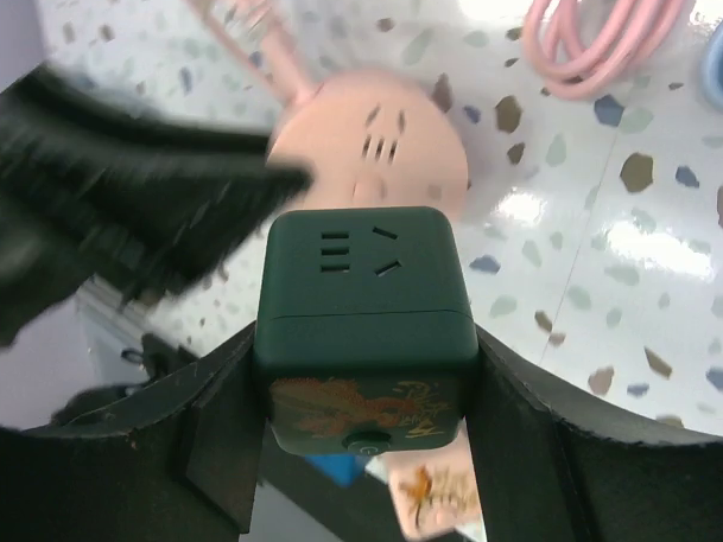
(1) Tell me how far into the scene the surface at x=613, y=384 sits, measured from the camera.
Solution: roughly 26.2cm
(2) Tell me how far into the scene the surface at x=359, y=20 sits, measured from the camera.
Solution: roughly 28.4cm
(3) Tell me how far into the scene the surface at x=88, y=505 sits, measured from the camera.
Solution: roughly 5.7cm
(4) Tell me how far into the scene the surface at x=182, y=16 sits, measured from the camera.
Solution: roughly 37.7cm
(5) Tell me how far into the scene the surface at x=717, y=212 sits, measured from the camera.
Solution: roughly 20.7cm
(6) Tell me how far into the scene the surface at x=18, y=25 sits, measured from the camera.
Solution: roughly 53.5cm
